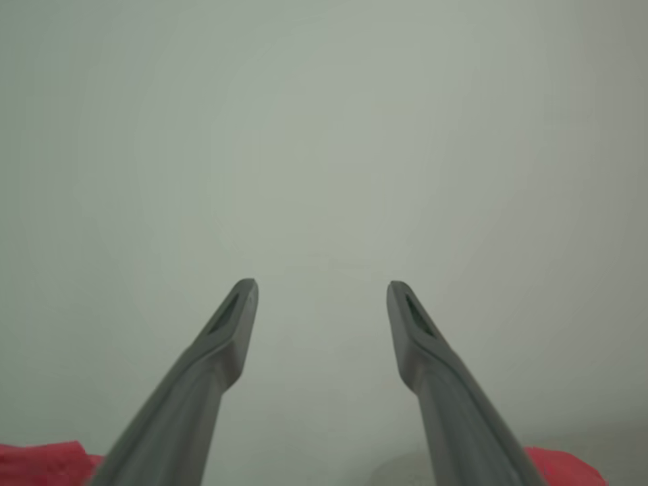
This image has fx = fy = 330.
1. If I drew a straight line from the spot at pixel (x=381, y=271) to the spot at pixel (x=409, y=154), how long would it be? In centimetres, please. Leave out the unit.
20.0
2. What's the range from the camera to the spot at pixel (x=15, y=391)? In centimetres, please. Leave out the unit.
54.1
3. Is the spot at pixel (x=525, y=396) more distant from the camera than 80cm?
No.
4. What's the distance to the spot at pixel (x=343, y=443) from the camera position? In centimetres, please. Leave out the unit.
57.2
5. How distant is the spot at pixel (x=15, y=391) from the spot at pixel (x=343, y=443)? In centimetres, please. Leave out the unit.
59.3
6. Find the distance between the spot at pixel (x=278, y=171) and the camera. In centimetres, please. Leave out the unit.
55.1
